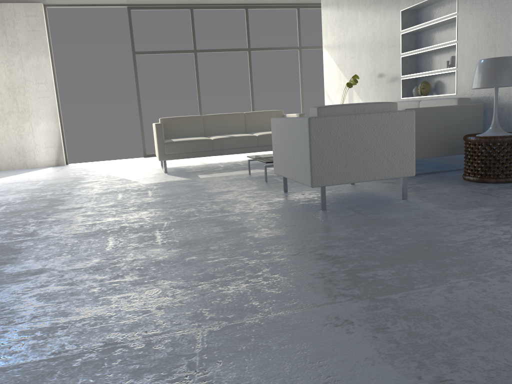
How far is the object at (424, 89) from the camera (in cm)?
495.1
